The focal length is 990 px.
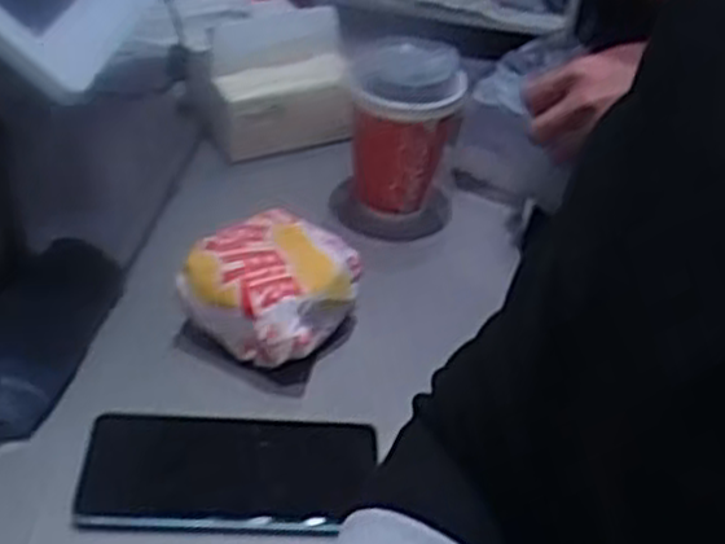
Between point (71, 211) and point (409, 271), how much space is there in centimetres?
27.6

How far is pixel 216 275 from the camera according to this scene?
0.599 meters

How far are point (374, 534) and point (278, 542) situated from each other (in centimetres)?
15.0

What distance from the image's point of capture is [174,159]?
82.8 centimetres

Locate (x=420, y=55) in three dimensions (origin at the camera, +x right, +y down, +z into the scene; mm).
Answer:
(42, -157, 717)

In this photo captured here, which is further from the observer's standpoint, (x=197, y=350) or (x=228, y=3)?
(x=228, y=3)

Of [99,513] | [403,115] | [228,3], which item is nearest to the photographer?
[99,513]

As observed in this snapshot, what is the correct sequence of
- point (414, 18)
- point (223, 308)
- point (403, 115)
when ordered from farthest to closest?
point (414, 18)
point (403, 115)
point (223, 308)

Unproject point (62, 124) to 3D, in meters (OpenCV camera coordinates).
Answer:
(-0.205, -0.100, 0.683)

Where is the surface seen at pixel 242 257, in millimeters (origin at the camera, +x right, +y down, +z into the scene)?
(-73, -9, 608)

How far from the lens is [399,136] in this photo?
69.3cm

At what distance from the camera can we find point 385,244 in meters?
0.731

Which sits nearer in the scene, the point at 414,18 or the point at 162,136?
the point at 162,136

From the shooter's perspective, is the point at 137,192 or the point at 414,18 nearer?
the point at 137,192

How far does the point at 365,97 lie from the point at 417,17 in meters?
1.086

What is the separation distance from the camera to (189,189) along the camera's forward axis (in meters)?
0.764

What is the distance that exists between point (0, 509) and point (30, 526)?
1.8 centimetres

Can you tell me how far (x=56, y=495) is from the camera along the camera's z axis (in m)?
0.525

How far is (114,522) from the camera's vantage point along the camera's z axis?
1.701 ft

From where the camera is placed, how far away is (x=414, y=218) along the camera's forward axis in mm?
750

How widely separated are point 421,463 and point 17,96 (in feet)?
1.233

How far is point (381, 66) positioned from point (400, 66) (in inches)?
0.54

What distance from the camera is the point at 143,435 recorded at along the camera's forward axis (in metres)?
0.563
